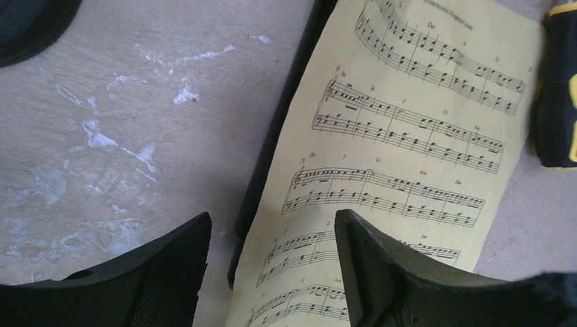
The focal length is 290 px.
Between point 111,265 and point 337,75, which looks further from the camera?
point 337,75

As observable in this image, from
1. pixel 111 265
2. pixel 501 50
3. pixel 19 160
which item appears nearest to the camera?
pixel 111 265

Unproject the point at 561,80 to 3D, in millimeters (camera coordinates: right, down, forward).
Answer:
(165, -53, 178)

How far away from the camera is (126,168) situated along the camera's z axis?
15.5 cm

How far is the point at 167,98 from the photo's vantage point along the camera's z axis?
0.497 feet

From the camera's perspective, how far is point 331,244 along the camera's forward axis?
18.9 cm

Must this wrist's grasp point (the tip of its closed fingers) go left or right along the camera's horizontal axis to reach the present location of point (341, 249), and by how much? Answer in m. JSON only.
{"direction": "right", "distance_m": 0.030}

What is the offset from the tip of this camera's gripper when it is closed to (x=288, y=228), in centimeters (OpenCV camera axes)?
(0.5, 1.2, 2.8)

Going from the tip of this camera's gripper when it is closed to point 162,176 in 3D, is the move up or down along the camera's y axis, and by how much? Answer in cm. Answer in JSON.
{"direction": "up", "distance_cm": 2.0}

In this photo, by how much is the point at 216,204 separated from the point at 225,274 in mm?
46

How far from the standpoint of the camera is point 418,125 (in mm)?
184

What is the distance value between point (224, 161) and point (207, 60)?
0.054 meters

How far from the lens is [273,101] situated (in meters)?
0.163

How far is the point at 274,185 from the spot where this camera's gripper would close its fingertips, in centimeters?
2.3

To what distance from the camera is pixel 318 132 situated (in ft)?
0.549

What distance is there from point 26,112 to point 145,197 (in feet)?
0.221

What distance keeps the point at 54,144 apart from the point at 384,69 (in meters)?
0.182

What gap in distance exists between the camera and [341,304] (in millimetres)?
203

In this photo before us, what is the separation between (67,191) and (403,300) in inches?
6.60

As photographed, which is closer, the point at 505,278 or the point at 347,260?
the point at 347,260

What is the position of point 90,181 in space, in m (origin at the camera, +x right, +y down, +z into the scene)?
(-0.107, 0.008, 0.153)

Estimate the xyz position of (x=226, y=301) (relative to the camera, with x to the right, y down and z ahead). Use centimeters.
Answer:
(-4.2, 8.6, 18.5)

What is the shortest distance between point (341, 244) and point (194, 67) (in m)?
0.115

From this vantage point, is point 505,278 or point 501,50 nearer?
point 501,50

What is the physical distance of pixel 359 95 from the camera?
0.170 meters

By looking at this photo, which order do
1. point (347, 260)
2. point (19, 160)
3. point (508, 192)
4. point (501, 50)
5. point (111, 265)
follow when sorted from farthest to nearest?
1. point (508, 192)
2. point (501, 50)
3. point (19, 160)
4. point (347, 260)
5. point (111, 265)

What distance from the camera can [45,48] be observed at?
0.441ft
